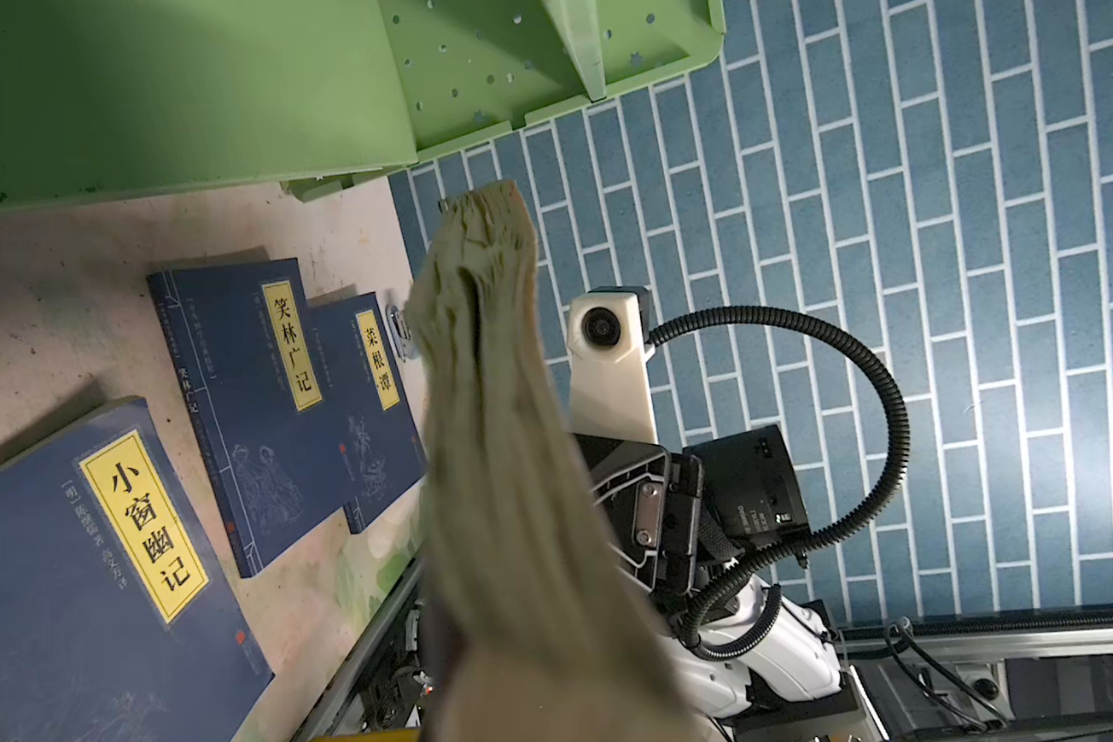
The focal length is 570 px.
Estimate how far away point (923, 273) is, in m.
0.657
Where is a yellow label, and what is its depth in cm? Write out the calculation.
Position in the image: (122, 477)
Edge pixels: (107, 445), (189, 600)
Span in pixels = sqrt((189 - 107)^2 + (600 - 445)^2) = 175 px
Actual span: about 9.0 cm
Distance from the camera = focal length * actual span / span in pixels = 570 * 9.0 / 175 = 29.3 cm
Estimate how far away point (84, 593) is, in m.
0.261
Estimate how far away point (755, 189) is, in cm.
68.5
